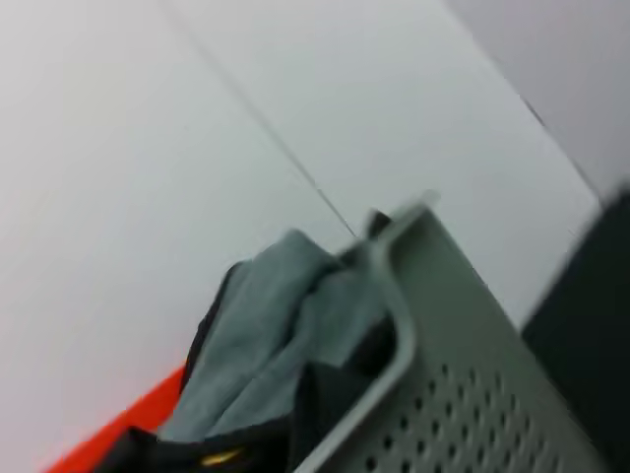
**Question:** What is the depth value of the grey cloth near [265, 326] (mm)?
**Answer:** Roughly 303mm from the viewpoint.

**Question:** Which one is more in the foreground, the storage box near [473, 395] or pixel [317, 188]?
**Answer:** The storage box near [473, 395] is in front.

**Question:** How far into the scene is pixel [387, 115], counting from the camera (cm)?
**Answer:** That's 65.0cm.

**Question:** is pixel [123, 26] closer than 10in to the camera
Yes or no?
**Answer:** No

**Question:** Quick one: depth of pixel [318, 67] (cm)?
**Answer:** It's roughly 63.4cm from the lens.

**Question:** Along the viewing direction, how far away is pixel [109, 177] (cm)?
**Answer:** About 47.9cm from the camera.

